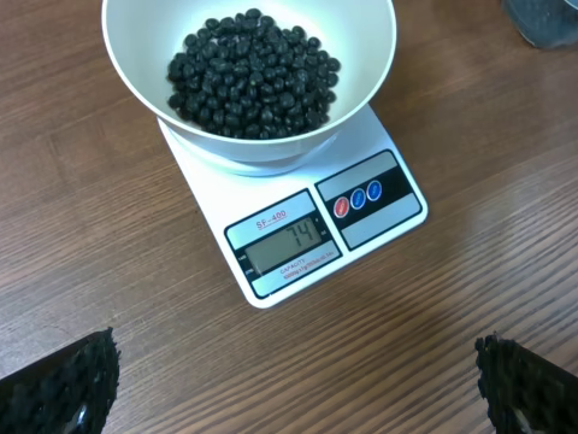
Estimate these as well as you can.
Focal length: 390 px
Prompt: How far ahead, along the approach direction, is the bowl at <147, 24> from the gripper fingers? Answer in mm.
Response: Estimated 209 mm.

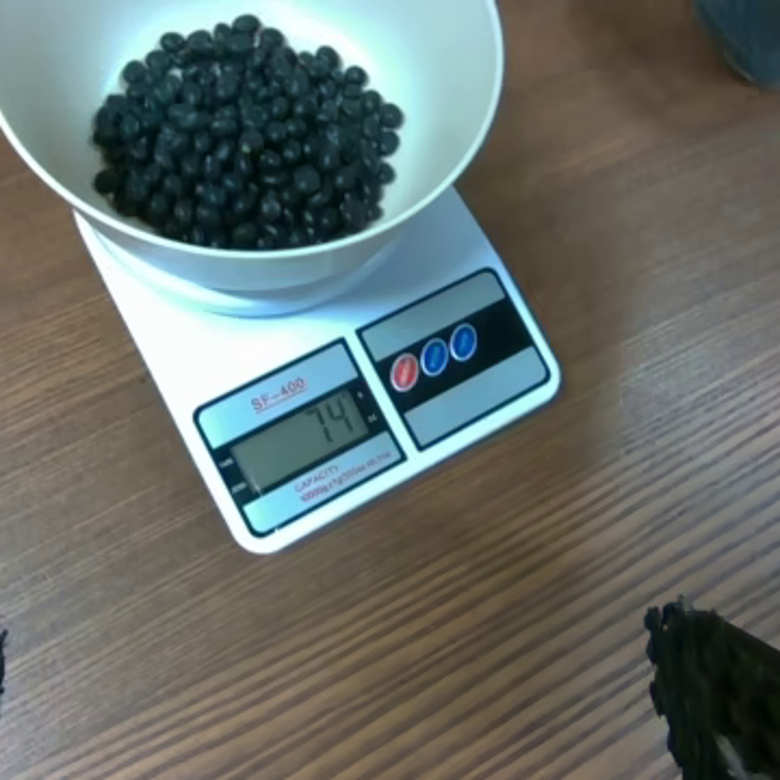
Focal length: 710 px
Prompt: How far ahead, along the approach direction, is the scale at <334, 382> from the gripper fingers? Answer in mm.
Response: Estimated 183 mm.

